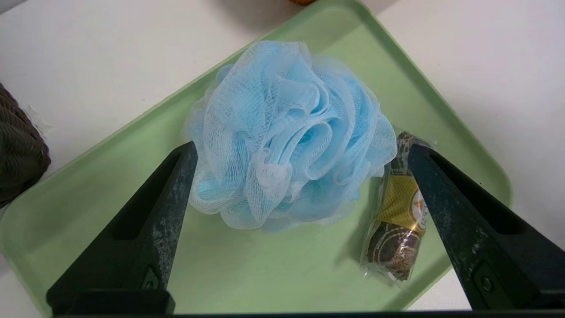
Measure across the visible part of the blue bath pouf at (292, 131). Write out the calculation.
Actual size ≈ 12.6 cm
Edge pixels: (226, 224), (342, 64)
Size in the image = √((342 − 226)² + (224 − 64)²) = 198 px
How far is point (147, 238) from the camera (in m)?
0.073
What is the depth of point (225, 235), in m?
0.245
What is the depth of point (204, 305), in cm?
23.6
